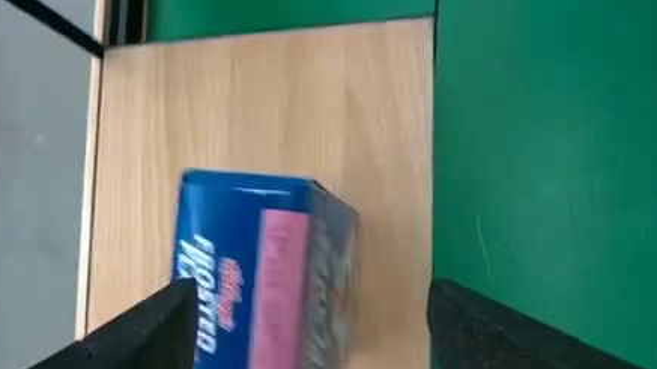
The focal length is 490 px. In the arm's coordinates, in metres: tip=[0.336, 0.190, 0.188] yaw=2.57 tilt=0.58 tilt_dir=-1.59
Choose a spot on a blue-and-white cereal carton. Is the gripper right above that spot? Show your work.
Blue-and-white cereal carton: at (266, 300)
Spot straight below the gripper: (384, 288)
Gap right in the picture ≈ -0.019 m
Gap up in the picture ≈ -0.002 m
Picture right, in the arm's axes = (cos(yaw), sin(yaw)) = (cos(2.57), sin(2.57)) = (-0.841, 0.541)
Picture up, in the arm's axes = (-sin(yaw), cos(yaw)) = (-0.541, -0.841)
Move = gap right · picture right + gap up · picture up = -0.019 · (-0.841, 0.541) + (-0.002) · (-0.541, -0.841) = (0.017, -0.009) m
Goal = tip + move = (0.336, 0.190) + (0.017, -0.009) = (0.353, 0.181) m
Length of the move = √(0.017² + (-0.009)²) = 0.019 m
Lined up (within 0.02 m)? 0.019 < 0.02, so yes
